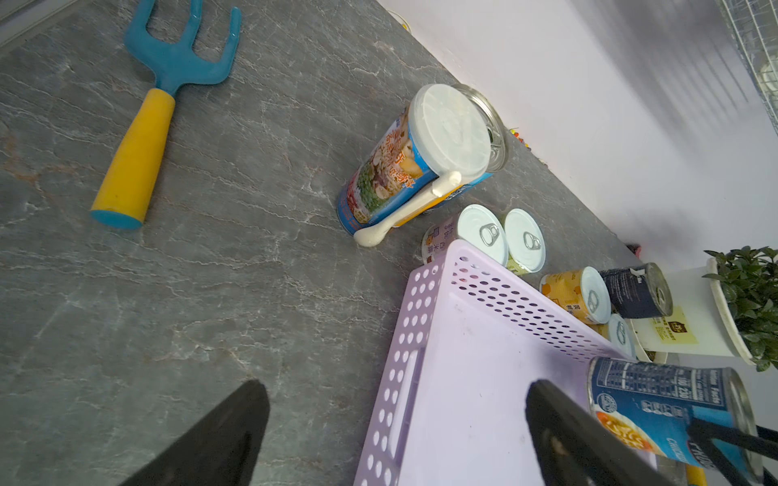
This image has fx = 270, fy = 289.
Quick one: depth of the white lid at column 447, row 125? (in metres) No need to be exact. Return JSON.
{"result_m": 0.17}
how much further forward from the gripper tips to the yellow handle at column 120, row 205
(in metres) No need to be exact. Return JSON.
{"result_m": 0.10}
Looking at this frame, how far are the fingertips from the blue-labelled can at column 646, row 399? (in metres) No need to be exact. Return JSON.
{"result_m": 0.31}
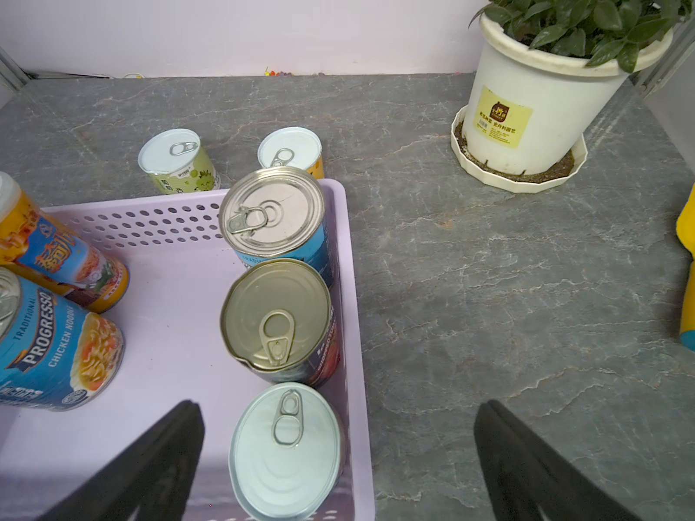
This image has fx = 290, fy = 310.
Quick one: depth of the short pale-lidded tin at column 277, row 313? (in metres) No need to be exact. Return JSON.
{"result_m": 0.19}
how much further forward from the gripper tips to the shallow lilac perforated plastic basket at column 1, row 460
(in metres) No need to be exact. Return JSON.
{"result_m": 0.09}
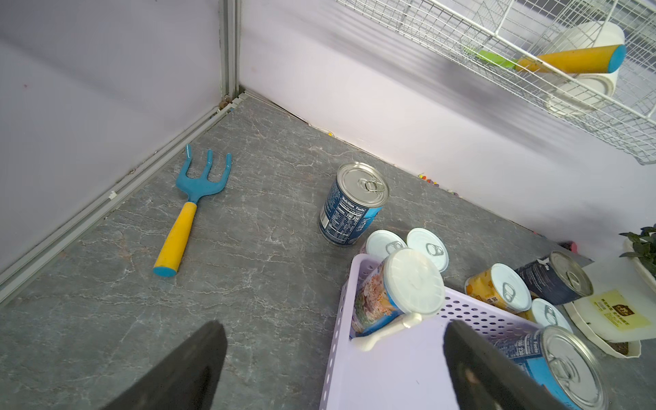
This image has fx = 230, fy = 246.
Quick one: depth of the blue-labelled can at column 358, row 195? (in metres) No need to be exact. Return JSON.
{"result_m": 0.33}
how much further forward from the gripper tips to the white lid at column 422, row 240
(in metres) No need to be exact. Return JSON.
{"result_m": 0.26}
